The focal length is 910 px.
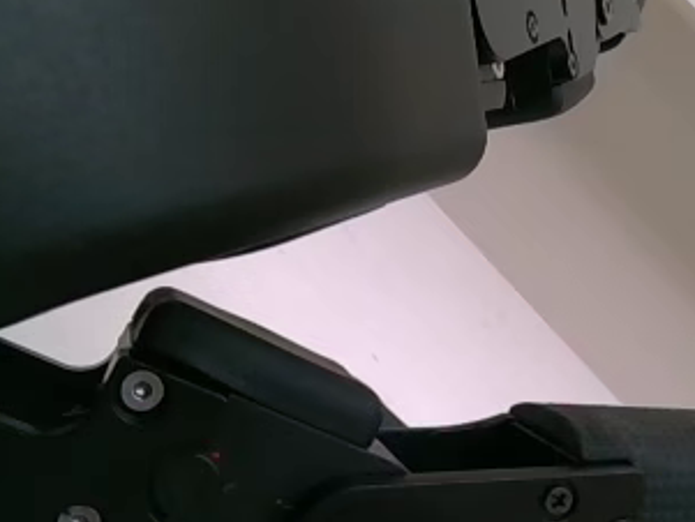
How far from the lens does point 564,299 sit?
59.2 cm

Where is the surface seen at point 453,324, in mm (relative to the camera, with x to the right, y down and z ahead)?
(55, 33, 460)

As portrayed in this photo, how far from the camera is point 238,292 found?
0.350 meters

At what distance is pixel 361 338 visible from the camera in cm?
38.9

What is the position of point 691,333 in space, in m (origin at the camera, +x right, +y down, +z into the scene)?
(0.221, 0.046, 0.567)

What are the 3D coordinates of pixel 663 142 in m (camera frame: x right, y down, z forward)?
(0.190, -0.071, 0.543)

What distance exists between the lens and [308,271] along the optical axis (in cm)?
40.1

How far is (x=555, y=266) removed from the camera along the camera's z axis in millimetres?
589

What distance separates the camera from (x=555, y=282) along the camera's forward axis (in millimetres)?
592

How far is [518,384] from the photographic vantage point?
460 mm

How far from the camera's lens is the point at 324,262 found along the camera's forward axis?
416 mm

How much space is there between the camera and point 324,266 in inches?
16.22
